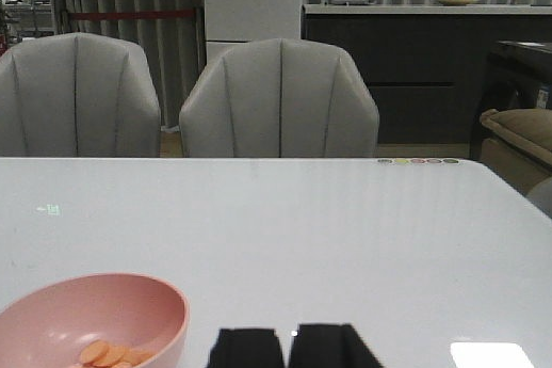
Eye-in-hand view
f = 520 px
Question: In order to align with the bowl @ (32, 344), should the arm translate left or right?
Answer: left

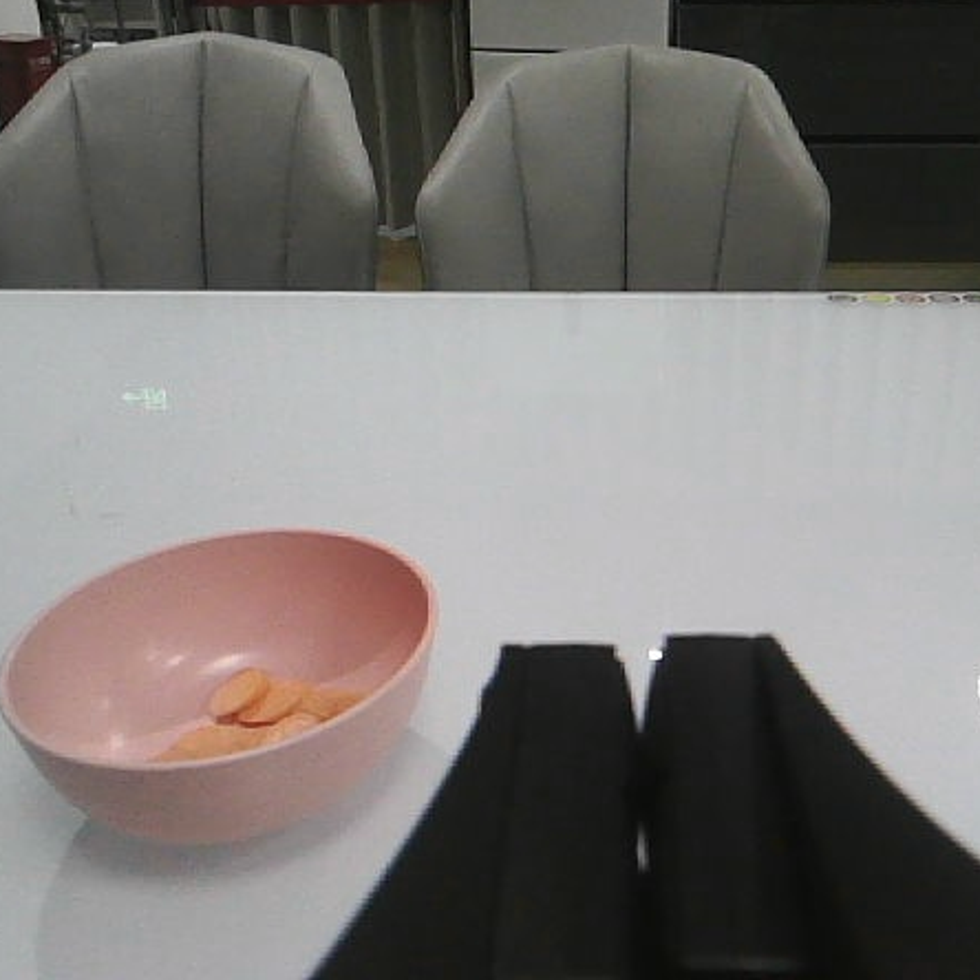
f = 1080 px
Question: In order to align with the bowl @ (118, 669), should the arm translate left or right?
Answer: left

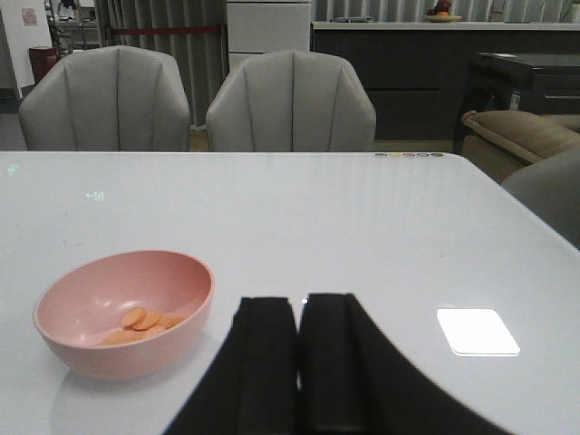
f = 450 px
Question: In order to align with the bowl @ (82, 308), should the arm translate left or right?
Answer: left

